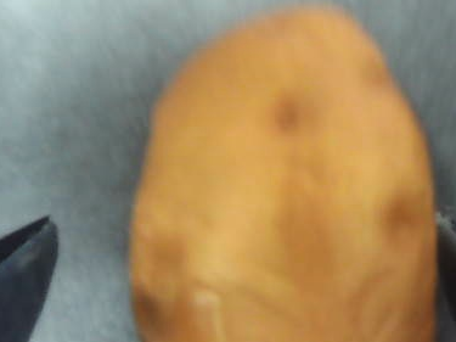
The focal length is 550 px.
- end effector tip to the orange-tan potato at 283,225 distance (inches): 1.8
